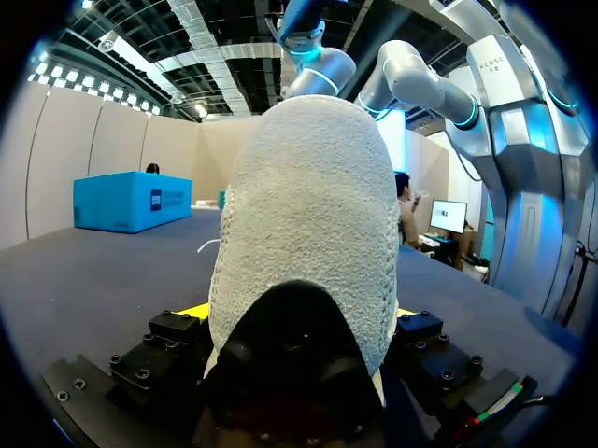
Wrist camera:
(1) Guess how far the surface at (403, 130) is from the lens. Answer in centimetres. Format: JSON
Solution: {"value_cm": 149.5}
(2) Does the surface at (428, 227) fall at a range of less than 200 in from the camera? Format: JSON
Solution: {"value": true}
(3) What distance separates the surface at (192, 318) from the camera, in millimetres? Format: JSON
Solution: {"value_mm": 73}
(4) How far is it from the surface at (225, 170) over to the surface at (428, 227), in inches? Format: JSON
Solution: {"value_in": 112.6}
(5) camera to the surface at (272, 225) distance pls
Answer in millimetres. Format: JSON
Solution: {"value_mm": 58}
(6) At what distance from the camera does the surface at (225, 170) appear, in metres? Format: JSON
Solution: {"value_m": 2.404}
